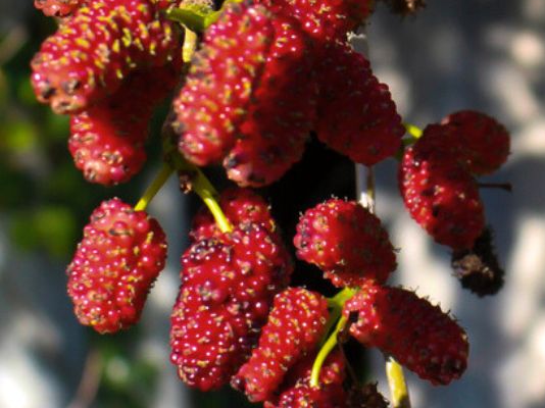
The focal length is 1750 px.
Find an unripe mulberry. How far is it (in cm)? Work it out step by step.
Location: (277, 110)
Endpoints: (254, 186), (297, 24)
Apparent size = sqrt((297 - 254)^2 + (186 - 24)^2) = 168 px
Actual size: about 2.4 cm
Depth = focal length * actual size / apparent size = 1750 * 2.4 / 168 = 25.0 cm
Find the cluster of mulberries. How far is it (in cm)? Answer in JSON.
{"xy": [107, 31], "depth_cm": 25.1}
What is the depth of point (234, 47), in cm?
24.3
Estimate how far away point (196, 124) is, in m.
0.24
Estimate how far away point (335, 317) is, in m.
0.31
